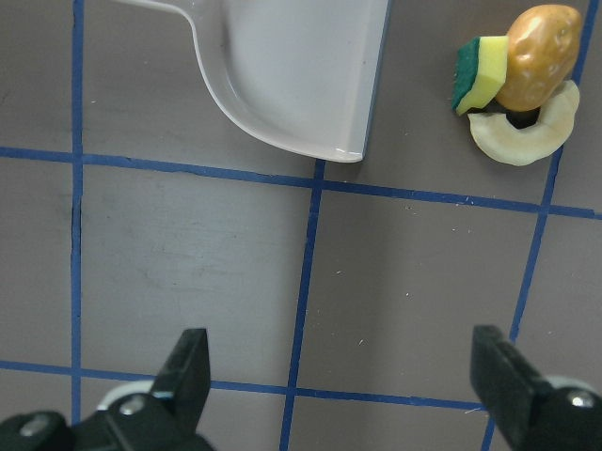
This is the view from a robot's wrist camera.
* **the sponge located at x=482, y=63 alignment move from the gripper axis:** Right: 5 in and up: 5 in.
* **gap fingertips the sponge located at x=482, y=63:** 13 in.
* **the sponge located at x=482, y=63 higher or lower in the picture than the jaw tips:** Higher.
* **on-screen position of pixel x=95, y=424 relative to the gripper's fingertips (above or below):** Below.
